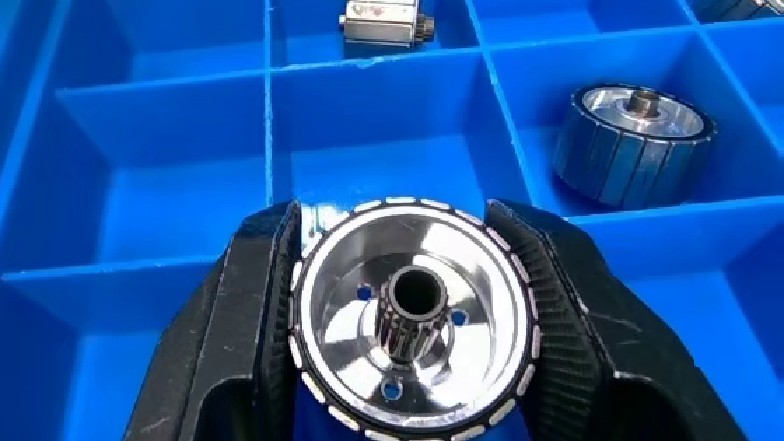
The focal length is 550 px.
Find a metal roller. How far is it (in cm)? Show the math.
Location: (413, 338)
Edges: (291, 323), (535, 323)
Apparent size = 535 - 291 = 244 px
Physical size ≈ 3.4 cm
Depth = focal length · physical size / apparent size = 550 · 3.4 / 244 = 7.7 cm
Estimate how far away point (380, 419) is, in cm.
7.1
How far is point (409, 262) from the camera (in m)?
0.087
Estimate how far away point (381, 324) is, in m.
0.076
